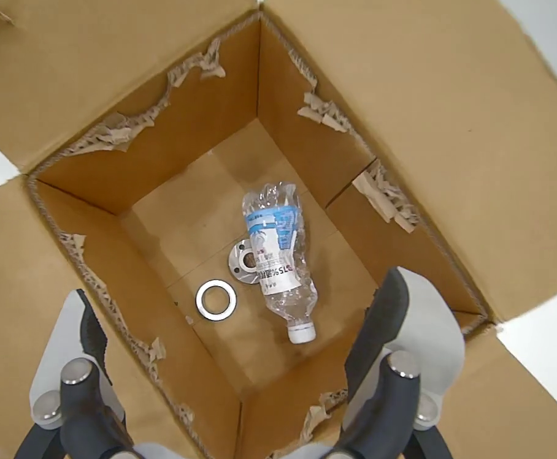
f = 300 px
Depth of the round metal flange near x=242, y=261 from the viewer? 36.1 centimeters
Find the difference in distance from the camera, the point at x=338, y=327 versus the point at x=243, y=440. 10.6 centimeters
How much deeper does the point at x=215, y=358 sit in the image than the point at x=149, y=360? 13.9 centimeters
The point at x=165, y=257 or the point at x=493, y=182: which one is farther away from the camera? the point at x=165, y=257
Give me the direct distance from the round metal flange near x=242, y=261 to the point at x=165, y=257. 9.9 centimeters
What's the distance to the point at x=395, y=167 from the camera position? 22.7 centimeters
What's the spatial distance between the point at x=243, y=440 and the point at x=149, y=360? 13.0 centimeters
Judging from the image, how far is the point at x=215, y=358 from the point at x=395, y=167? 29.3 centimeters
